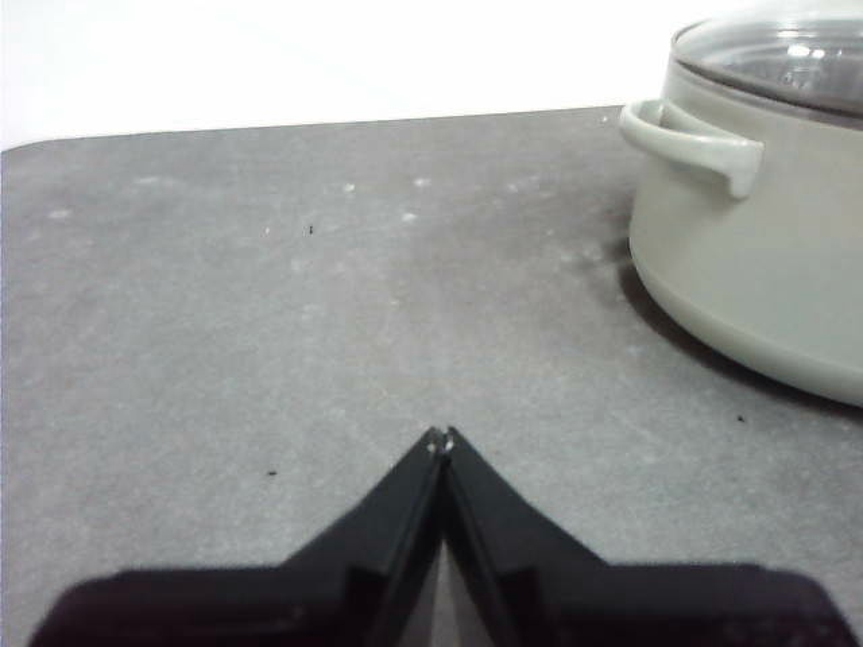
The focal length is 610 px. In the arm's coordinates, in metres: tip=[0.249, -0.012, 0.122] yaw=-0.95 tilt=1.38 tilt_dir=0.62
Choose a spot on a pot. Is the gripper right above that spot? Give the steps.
Pot: at (755, 229)
Where the gripper would land: below the picture
Gap right in the picture ≈ 0.134 m
Gap up in the picture ≈ 0.158 m
Picture right, in the arm's axes = (cos(yaw), sin(yaw)) = (cos(-0.95), sin(-0.95)) = (0.582, -0.813)
Picture up, in the arm's axes = (-sin(yaw), cos(yaw)) = (0.813, 0.582)
Move = gap right × picture right + gap up × picture up = 0.134 × (0.582, -0.813) + 0.158 × (0.813, 0.582) = (0.206, -0.017) m
New position = tip + move = (0.249, -0.012) + (0.206, -0.017) = (0.455, -0.029) m
Distance to move = √(0.206² + (-0.017)²) = 0.207 m
Lined up (within 0.02 m)? 0.207 ≥ 0.02, so no
